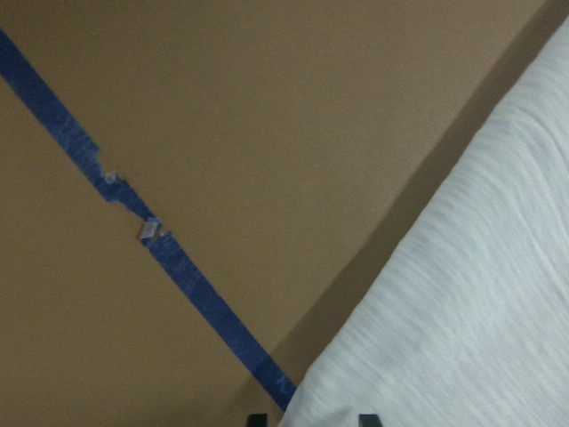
sensor-to-spot at pixel (456, 360) distance ... 18.4 cm
the spot at pixel (208, 347) z-depth ... 16.5 cm
the spot at pixel (305, 21) camera distance ... 16.5 cm
lens-to-spot at pixel (269, 166) distance ... 16.5 cm
proximity winner the spot at pixel (392, 79) vs the spot at pixel (26, 144) ... the spot at pixel (26, 144)
dist the spot at pixel (269, 166) to the spot at pixel (26, 144) ... 8.8 cm
point-to-point distance the spot at pixel (305, 21)–the spot at pixel (456, 360) ... 15.9 cm
depth reading for the spot at pixel (119, 190) ... 15.4 cm
